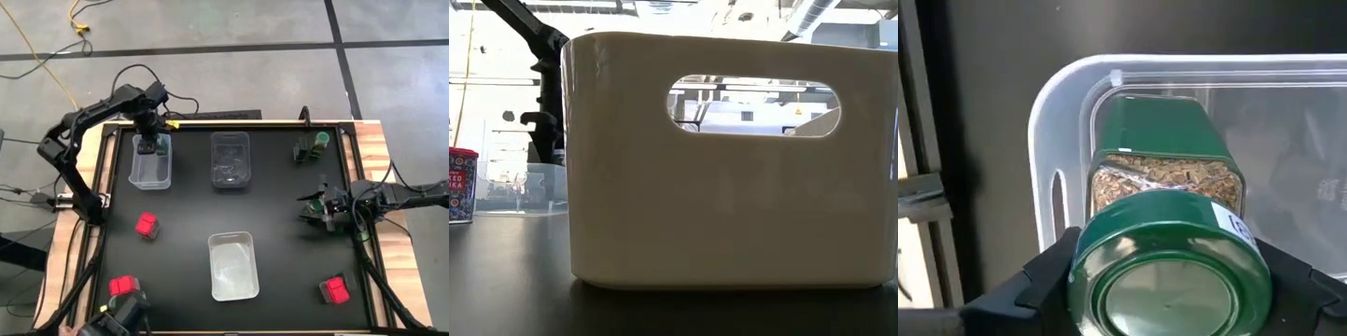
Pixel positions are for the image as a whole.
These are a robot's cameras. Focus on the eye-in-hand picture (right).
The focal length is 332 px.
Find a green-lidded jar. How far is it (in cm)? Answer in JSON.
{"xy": [1167, 240], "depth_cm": 6.6}
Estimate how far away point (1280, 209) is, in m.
0.198
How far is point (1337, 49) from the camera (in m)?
0.171
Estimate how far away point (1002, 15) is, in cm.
16.9
